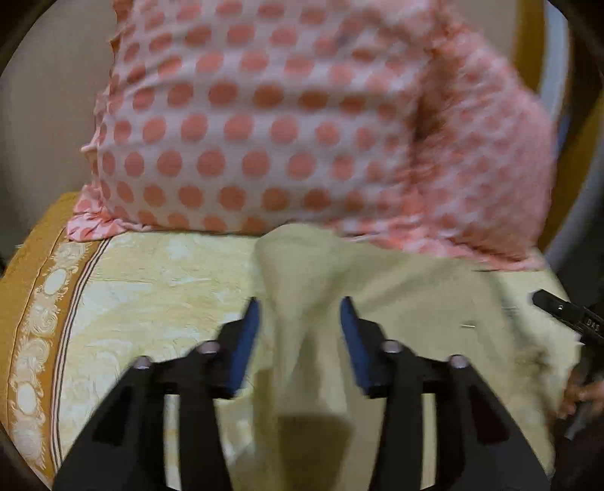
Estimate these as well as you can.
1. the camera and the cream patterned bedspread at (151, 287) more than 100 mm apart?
yes
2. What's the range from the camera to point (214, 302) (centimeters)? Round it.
18 cm
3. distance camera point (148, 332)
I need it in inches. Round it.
6 in
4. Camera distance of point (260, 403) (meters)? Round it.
0.13 m
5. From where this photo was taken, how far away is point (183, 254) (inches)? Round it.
8 in
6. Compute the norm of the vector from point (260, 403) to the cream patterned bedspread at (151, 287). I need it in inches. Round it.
5 in
